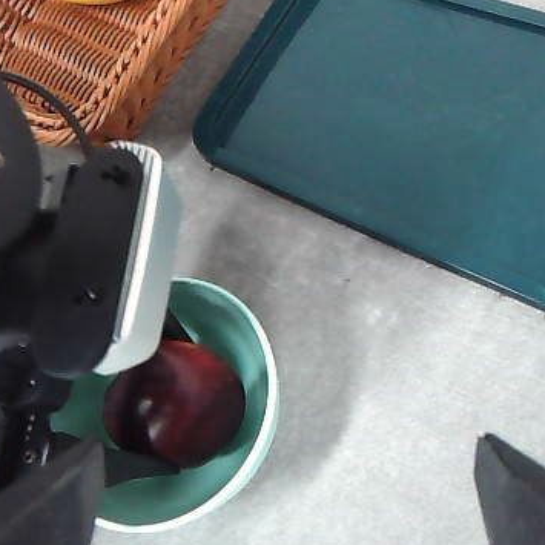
the dark tray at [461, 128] forward distance from tips along the gripper's pointing direction (m):
0.29
horizontal and vertical end effector correction for the dark tray (m; count right and up as positive):
[0.10, 0.02]
